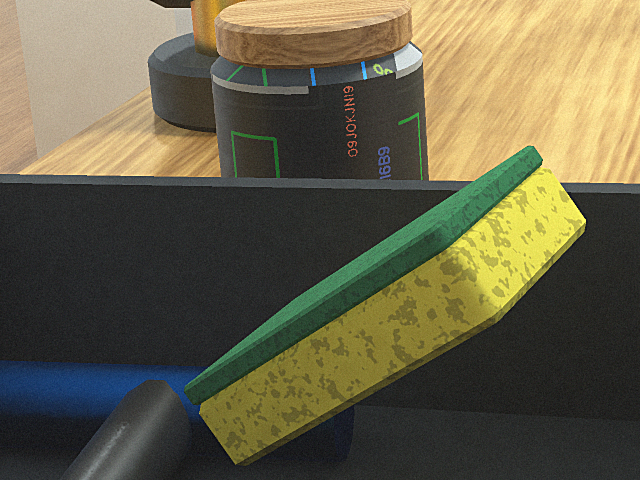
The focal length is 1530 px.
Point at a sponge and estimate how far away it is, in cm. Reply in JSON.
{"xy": [390, 309], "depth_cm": 35.4}
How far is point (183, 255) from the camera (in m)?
0.481
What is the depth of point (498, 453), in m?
0.445
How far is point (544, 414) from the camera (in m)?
0.465
